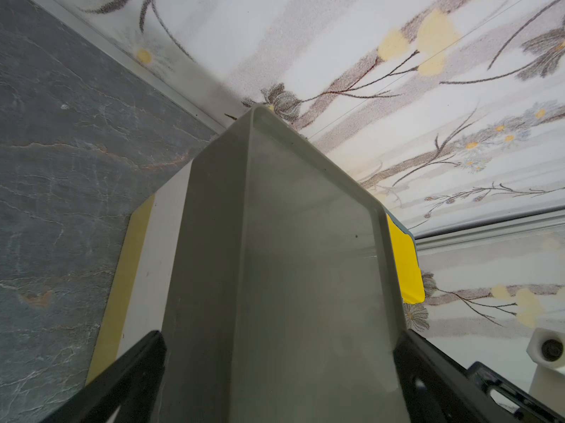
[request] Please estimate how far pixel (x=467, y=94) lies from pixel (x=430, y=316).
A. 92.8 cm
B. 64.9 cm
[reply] B
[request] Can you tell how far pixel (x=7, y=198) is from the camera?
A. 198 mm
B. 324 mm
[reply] A
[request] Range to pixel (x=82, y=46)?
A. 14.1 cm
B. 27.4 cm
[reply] B
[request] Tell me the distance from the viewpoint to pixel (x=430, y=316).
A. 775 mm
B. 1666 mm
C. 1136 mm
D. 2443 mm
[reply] A
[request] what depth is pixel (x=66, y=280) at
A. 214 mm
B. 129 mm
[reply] A
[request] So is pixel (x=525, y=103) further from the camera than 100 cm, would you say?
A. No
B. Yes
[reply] A
